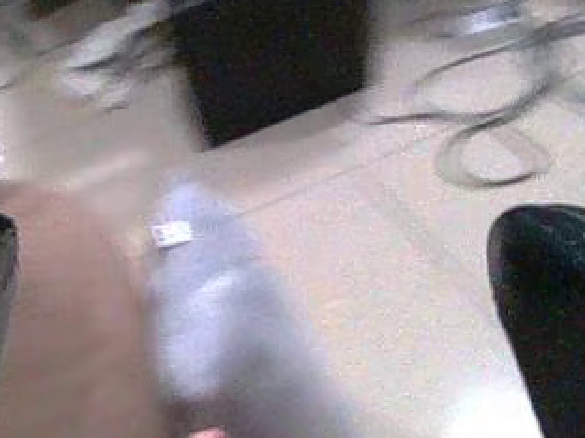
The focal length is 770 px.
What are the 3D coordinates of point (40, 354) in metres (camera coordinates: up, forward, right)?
(-0.115, 0.632, -0.213)

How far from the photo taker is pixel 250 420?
664 mm

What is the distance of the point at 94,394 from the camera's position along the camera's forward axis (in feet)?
2.02

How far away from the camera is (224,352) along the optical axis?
2.091 feet

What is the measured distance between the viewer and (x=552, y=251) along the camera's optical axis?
3.60 inches

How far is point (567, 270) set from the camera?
0.289ft

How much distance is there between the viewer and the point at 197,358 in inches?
25.15

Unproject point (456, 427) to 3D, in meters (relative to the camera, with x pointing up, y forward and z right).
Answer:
(-0.249, 0.969, 0.192)

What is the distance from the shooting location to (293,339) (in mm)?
732

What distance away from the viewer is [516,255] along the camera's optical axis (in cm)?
10.1

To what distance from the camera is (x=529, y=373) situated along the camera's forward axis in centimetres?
10.3

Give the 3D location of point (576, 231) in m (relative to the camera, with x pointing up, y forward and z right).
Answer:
(-0.001, 0.094, 0.032)
